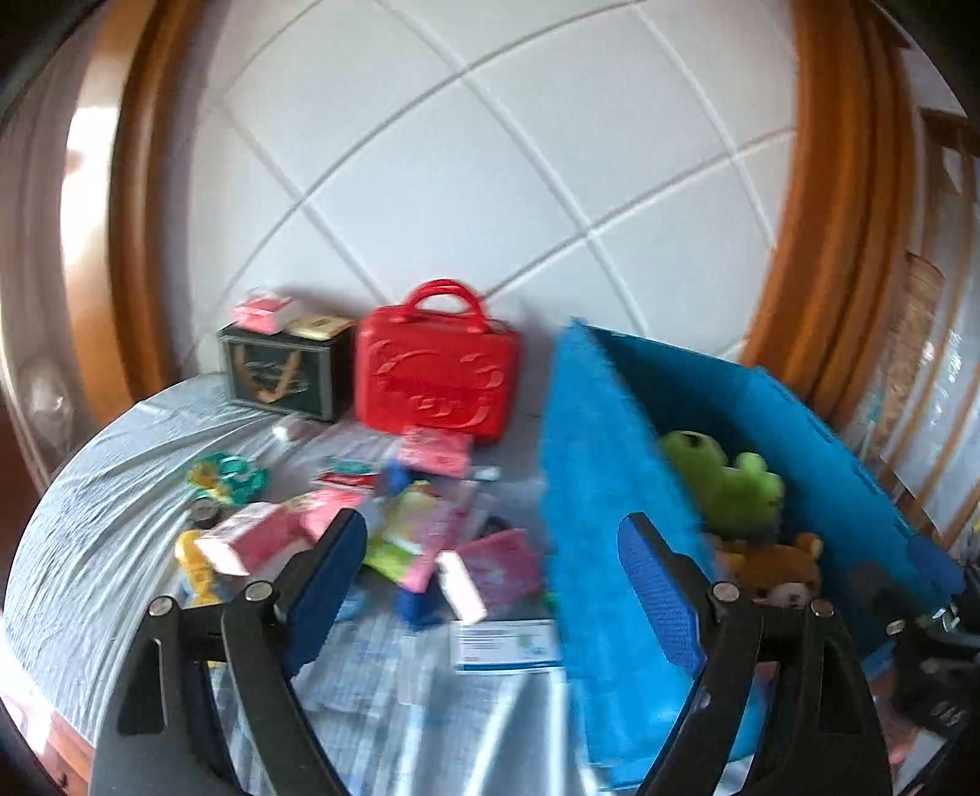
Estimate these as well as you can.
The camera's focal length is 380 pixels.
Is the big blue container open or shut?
It's open.

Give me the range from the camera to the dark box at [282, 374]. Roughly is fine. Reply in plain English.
66 centimeters, roughly.

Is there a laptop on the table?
No, there isn't.

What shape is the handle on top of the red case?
It is a rounded arch.

